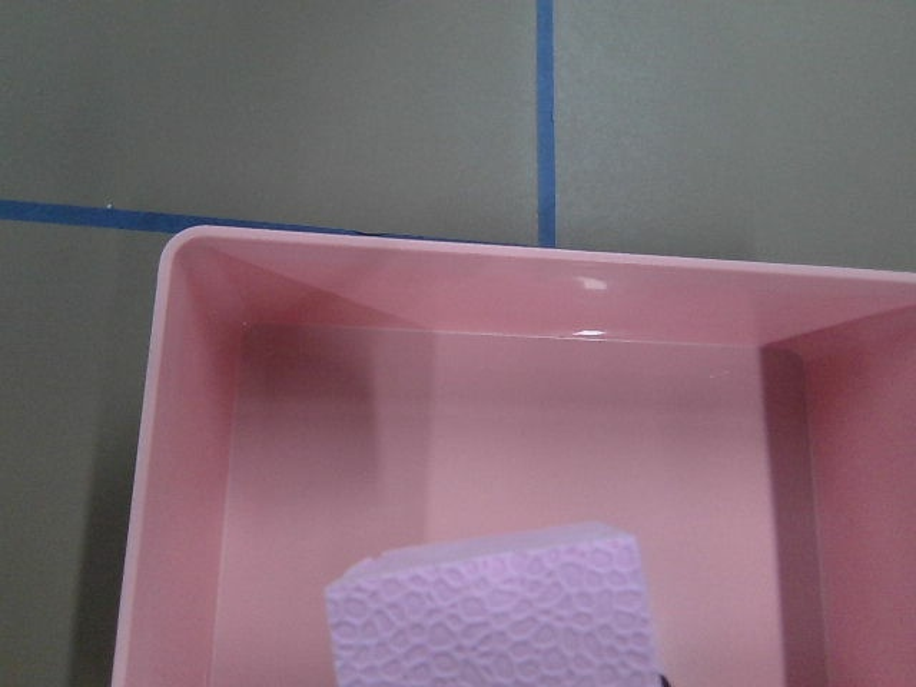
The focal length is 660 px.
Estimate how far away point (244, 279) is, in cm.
27.5
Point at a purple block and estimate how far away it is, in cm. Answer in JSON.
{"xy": [546, 607], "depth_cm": 17.0}
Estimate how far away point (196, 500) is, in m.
0.272
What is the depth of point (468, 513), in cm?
33.0
